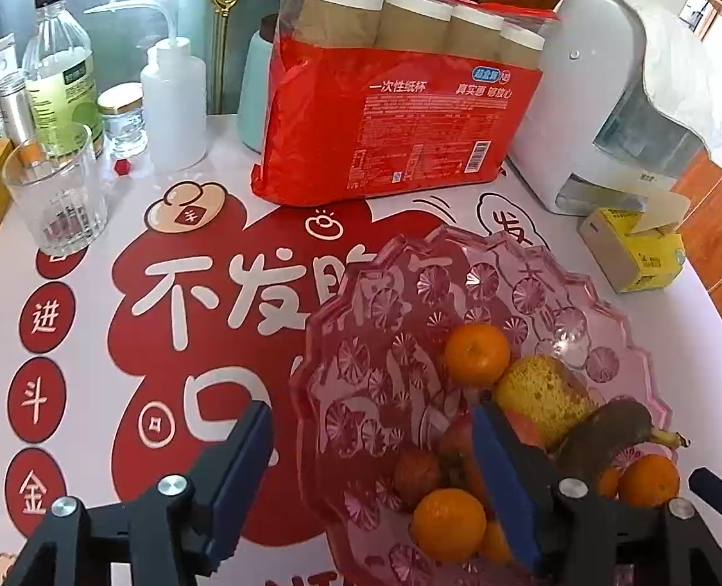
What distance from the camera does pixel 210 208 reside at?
1.078 ft

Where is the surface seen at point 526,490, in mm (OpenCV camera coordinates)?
(37, 44, 74)

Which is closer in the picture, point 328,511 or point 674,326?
point 328,511

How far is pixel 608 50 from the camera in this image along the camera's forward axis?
0.279 meters

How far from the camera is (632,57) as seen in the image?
25.3 centimetres

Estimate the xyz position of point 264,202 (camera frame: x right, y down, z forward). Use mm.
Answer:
(-88, -83, 346)

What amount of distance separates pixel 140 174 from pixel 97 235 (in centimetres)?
8.5

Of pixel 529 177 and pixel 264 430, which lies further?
pixel 529 177

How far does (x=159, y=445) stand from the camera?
20.9 centimetres

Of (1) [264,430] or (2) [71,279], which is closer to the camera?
(1) [264,430]

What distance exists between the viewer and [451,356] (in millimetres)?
259

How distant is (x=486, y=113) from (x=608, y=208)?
0.212m

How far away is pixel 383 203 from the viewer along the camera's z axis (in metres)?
0.380

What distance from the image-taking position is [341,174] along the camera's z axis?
32.7 centimetres

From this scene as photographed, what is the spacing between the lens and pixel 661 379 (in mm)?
336

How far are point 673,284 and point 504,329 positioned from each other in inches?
14.97

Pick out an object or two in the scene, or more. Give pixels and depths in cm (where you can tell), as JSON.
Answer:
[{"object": "white appliance", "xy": [615, 100], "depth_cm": 29.8}, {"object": "drinking glass", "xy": [56, 190]}, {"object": "dark banana", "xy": [605, 436], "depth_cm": 19.1}, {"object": "orange", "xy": [477, 353], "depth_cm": 24.9}, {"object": "yellow pear", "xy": [541, 395], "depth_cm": 22.5}, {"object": "pink glass fruit bowl", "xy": [371, 324]}]

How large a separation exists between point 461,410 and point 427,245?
120mm
